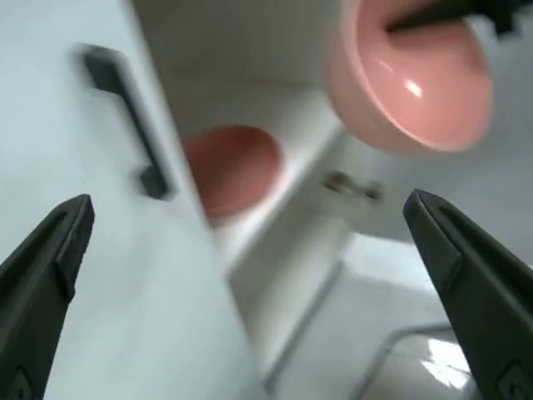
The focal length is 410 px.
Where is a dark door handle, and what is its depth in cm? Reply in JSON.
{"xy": [103, 60], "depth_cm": 21.9}
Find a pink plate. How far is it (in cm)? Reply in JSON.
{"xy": [231, 152], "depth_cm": 53.7}
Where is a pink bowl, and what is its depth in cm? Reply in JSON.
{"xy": [409, 80], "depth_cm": 37.5}
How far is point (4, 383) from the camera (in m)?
0.075
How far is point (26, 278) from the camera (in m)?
0.096
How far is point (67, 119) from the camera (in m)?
0.217
